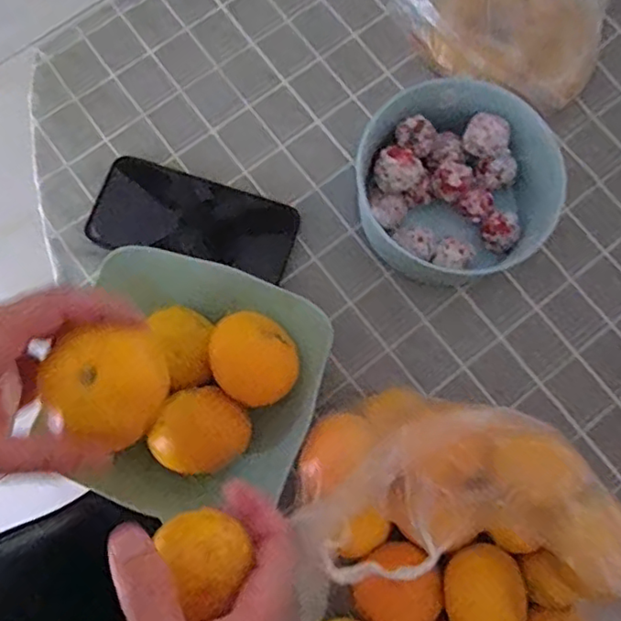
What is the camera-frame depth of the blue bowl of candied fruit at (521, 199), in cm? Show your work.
Edge pixels: (355, 181), (566, 181)
True size parallel to the image plane ≈ 16.5 cm
Size in pixels = 566 − 355 = 211 px
Focal length ≈ 600 px
Distance from the camera = focal length × true size ÷ size in pixels = 600 × 16.5 ÷ 211 = 46.9 cm
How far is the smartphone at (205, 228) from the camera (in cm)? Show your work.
Edge pixels: (98, 195), (290, 256)
True size parallel to the image plane ≈ 16.7 cm
Size in pixels = √((290 − 98)² + (256 − 195)²) = 201 px
Distance from the camera = focal length × true size ÷ size in pixels = 600 × 16.7 ÷ 201 = 49.9 cm
